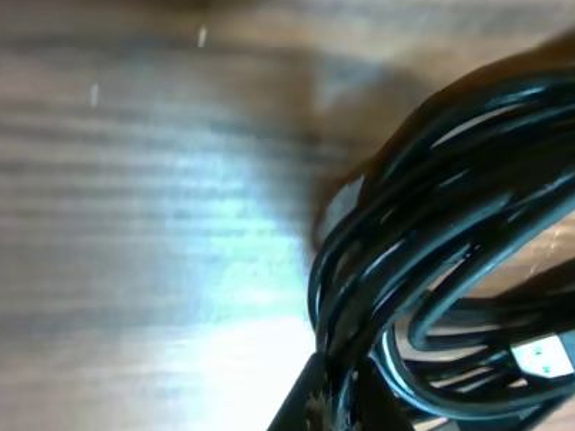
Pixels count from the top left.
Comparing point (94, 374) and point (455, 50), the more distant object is point (94, 374).
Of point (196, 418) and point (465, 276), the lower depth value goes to point (465, 276).
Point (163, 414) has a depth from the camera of 16.0cm.
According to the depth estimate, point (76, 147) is 8.2cm from the camera.
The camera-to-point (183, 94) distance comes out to 7.6cm.
